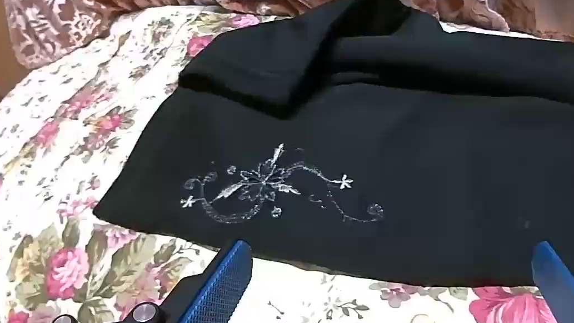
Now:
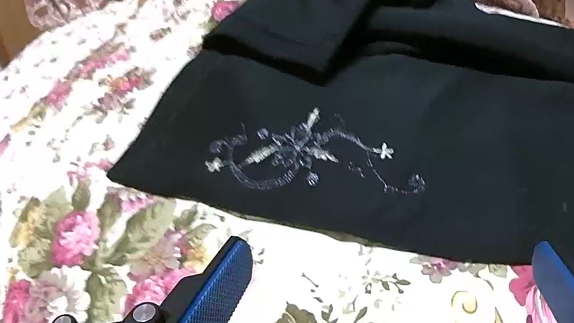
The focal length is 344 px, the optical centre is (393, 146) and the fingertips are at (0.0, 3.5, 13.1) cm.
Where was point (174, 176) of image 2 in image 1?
[153, 212]
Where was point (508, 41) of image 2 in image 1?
[472, 60]
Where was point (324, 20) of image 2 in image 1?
[287, 55]
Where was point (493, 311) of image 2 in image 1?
out of view
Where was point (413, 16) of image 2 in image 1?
[375, 44]
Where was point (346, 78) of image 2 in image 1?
[309, 110]
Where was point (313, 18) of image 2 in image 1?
[276, 52]
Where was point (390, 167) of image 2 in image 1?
[349, 197]
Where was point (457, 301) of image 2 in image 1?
out of view
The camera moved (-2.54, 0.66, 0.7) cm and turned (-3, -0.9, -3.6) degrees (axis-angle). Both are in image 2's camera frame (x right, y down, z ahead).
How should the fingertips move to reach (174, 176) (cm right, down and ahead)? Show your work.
Same point in image 1: (153, 212)
Lens distortion: too large to triangulate
Depth ≈ 21.3 cm
Right of the camera ≈ -16.0 cm
Down from the camera ≈ 2.2 cm
Offset = (right, down, depth) - fingertips = (-16.0, 2.2, 21.3) - (0.0, 3.5, 13.1) = (-16.0, -1.3, 8.2) cm
If I closed now, would that point be between the fingertips? no
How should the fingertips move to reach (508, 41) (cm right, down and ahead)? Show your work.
Same point in image 1: (472, 60)
Lens distortion: too large to triangulate
Depth ≈ 31.5 cm
Right of the camera ≈ 11.4 cm
Down from the camera ≈ -10.4 cm
Offset = (right, down, depth) - fingertips = (11.4, -10.4, 31.5) - (0.0, 3.5, 13.1) = (11.4, -13.9, 18.4) cm
If I closed now, would that point be between the fingertips? no
